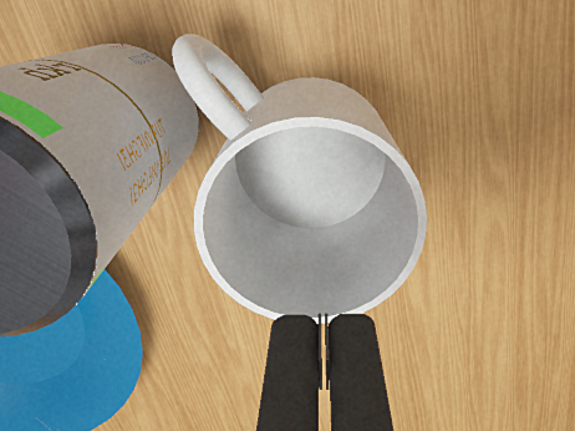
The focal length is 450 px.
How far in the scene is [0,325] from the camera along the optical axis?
0.12 metres

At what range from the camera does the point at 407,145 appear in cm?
22.1

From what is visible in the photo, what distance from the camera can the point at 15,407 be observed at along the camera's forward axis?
0.975 ft

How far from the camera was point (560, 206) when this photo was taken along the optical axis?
232 millimetres

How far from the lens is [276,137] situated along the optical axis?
219 mm

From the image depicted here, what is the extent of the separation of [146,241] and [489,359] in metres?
0.22

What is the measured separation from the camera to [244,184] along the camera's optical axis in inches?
9.09

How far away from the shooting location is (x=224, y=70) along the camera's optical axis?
0.604ft

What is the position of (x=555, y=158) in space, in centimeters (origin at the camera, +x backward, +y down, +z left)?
(-22.1, -3.0, -14.0)

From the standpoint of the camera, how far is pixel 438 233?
0.797ft

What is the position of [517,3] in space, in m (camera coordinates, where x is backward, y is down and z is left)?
(-0.190, -0.096, -0.104)
